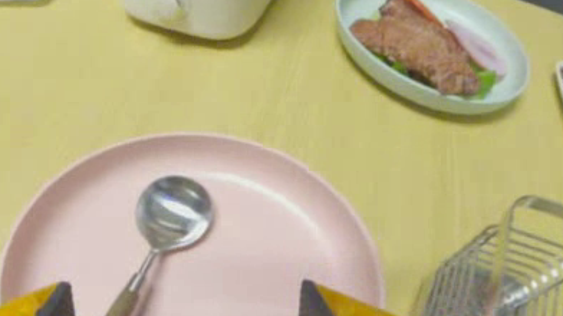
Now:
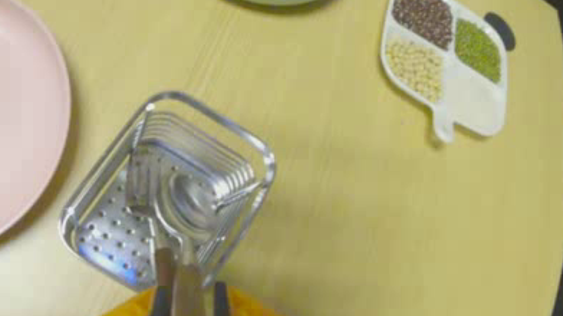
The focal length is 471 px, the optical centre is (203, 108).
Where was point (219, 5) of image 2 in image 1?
[435, 122]
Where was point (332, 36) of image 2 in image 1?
[533, 129]
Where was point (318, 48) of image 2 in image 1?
[528, 142]
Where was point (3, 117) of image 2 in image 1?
[289, 275]
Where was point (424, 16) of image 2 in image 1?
out of view
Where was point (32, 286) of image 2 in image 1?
out of view
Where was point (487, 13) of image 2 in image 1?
out of view
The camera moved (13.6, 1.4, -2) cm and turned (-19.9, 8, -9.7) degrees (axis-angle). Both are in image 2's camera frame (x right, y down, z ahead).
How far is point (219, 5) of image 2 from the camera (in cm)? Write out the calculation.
Same point in image 1: (435, 122)
Lens distortion: too large to triangulate
Depth by eye ≈ 38.7 cm
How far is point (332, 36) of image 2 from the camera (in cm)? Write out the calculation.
Same point in image 1: (533, 129)
Lens distortion: too large to triangulate
Depth by eye ≈ 40.1 cm
